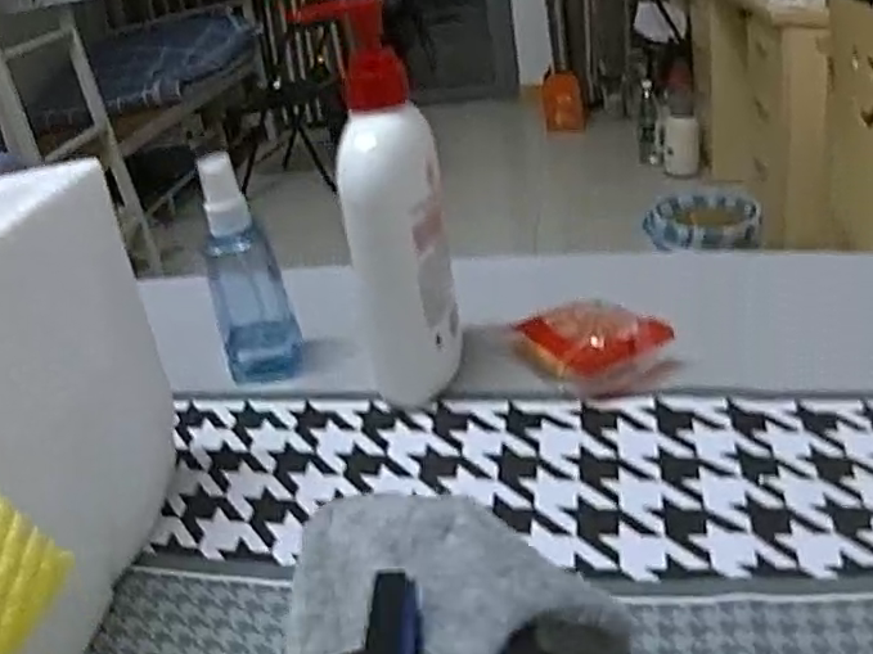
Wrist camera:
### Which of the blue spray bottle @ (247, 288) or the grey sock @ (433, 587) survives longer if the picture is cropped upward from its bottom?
The blue spray bottle.

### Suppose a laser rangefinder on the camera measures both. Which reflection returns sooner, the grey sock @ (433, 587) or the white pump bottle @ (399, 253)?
The grey sock.

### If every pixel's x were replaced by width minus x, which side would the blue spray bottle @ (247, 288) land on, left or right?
Right.

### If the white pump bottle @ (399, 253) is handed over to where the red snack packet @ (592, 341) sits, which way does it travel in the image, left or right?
Right.

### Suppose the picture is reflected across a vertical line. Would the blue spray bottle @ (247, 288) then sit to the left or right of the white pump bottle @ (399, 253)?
Right.

